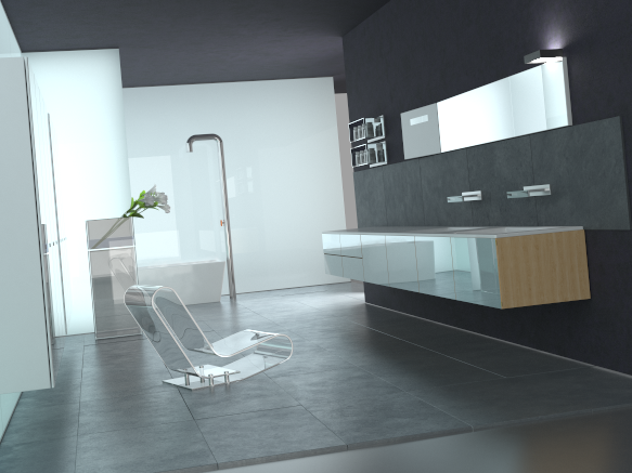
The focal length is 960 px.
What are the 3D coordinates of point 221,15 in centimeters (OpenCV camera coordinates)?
(-113, -264, 1137)

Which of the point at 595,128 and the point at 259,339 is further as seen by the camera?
the point at 259,339

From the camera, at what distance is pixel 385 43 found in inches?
459

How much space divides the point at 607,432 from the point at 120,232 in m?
7.85

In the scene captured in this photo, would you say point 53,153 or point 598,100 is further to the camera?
point 53,153

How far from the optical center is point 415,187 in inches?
434

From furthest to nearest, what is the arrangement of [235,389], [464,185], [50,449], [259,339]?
[464,185]
[259,339]
[235,389]
[50,449]

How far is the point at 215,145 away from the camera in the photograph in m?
17.0

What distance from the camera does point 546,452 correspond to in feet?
17.1

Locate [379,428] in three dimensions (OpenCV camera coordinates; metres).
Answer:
(0.40, 1.19, 6.03)

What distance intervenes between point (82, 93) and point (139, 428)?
7.15 metres

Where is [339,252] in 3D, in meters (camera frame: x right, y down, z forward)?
(0.29, 0.20, 11.78)

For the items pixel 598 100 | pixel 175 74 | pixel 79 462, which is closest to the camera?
pixel 79 462

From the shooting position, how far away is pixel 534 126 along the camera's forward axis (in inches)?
311

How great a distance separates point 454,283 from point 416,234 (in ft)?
3.12

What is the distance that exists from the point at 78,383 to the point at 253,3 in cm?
473

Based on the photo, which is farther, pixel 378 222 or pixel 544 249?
pixel 378 222

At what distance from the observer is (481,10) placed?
880 centimetres

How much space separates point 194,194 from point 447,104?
7.97m

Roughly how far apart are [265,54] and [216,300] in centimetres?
414

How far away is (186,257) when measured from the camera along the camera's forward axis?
16.9m

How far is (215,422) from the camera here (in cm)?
661

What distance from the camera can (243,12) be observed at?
11284 mm
